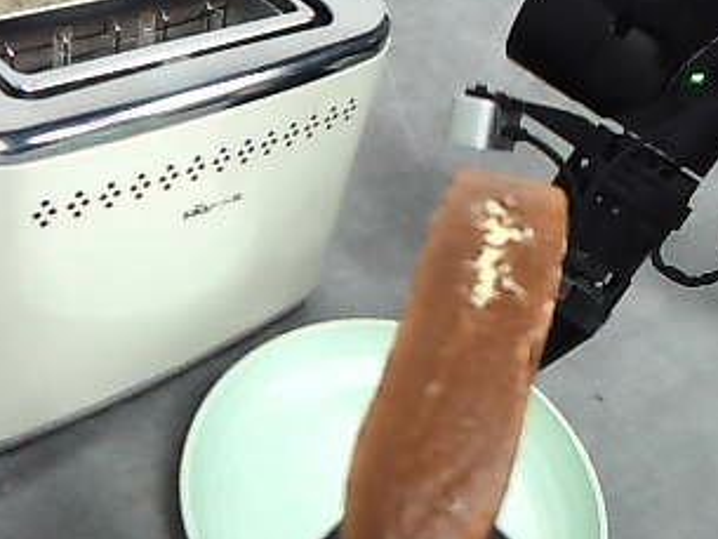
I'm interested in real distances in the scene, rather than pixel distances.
what is distance between the spot at pixel x=533, y=269 and the spot at pixel x=170, y=85

31.3 cm

If you stretched a string from the plate seen at x=281, y=490 straight to the bread seen at x=455, y=396, how long would it be?

40.0 cm

Find the distance between the plate seen at x=281, y=490 and the camera.

49.7 cm

Find the distance between the spot at pixel x=453, y=269 and the spot at pixel x=311, y=210.

41.0 cm

